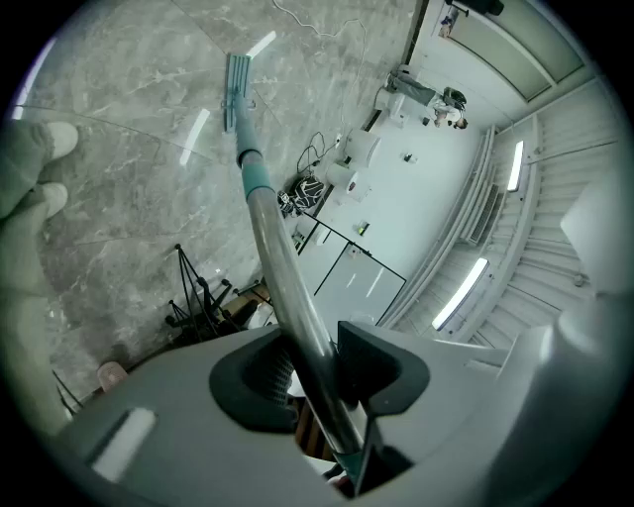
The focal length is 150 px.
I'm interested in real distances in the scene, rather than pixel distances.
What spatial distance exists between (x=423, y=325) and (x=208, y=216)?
333.1 cm

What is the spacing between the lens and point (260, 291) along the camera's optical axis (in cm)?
212.2

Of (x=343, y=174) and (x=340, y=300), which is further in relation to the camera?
(x=343, y=174)

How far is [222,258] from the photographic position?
1.102 m

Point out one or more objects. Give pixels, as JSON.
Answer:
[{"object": "mop pole", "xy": [261, 208]}]

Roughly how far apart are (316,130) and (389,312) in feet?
10.703

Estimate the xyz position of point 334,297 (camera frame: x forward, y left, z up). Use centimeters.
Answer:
(184.1, -22.2, -56.3)

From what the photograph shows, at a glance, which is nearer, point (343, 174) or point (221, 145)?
point (221, 145)

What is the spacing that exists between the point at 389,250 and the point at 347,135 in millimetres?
2207

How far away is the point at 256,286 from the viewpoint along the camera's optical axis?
2143 mm

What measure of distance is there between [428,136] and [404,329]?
4.137 metres

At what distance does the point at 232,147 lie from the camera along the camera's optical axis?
0.603 meters

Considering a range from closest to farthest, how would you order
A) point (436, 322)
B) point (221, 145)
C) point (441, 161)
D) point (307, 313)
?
1. point (307, 313)
2. point (221, 145)
3. point (436, 322)
4. point (441, 161)

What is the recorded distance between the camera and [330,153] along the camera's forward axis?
71.47 inches

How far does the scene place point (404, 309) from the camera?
256.5cm

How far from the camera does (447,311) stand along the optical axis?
161.7 centimetres

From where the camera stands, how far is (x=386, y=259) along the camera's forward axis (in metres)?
2.872

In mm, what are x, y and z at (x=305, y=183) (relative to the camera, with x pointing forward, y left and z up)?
(1382, 109, 681)
